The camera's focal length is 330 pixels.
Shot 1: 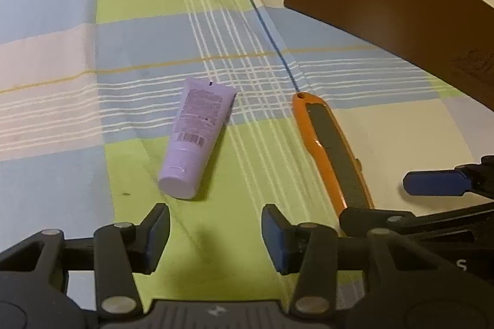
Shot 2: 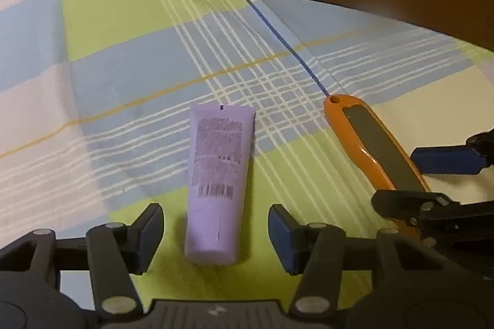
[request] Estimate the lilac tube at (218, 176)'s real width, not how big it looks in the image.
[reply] 0.033 m
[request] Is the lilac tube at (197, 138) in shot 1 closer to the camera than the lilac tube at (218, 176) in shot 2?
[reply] no
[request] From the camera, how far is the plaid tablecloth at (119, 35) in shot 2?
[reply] 0.281 m
